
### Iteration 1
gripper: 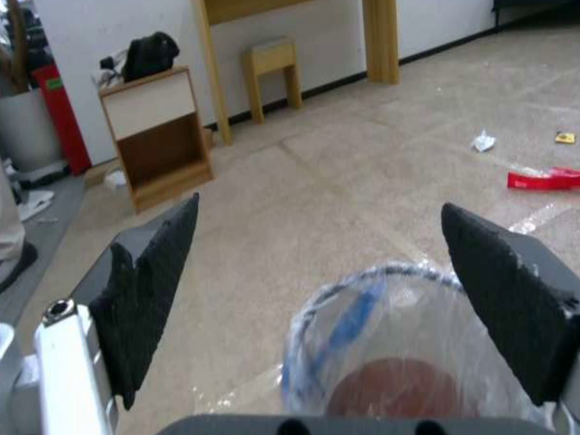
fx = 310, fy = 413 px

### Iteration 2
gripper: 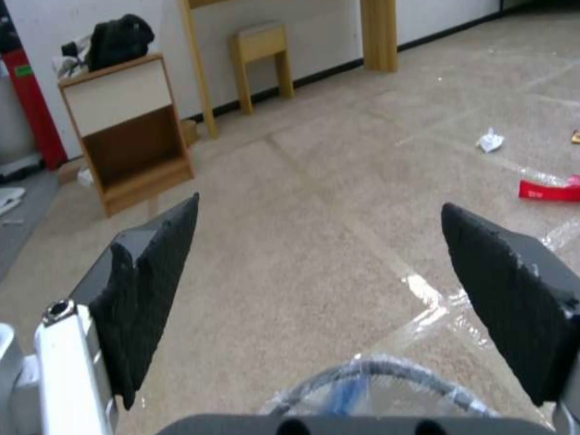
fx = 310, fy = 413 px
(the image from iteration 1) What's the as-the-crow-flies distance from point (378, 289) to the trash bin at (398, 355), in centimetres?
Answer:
8
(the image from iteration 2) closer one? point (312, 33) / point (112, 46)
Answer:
point (112, 46)
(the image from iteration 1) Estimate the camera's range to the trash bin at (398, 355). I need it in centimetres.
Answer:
41
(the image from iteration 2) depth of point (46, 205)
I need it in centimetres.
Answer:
163
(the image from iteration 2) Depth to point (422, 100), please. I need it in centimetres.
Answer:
165
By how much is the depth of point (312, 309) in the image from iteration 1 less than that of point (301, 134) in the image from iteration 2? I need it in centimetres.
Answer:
129
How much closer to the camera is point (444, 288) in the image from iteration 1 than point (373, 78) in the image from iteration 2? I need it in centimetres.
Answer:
182
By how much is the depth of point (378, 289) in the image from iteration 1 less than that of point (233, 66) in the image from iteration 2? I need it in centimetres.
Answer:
187
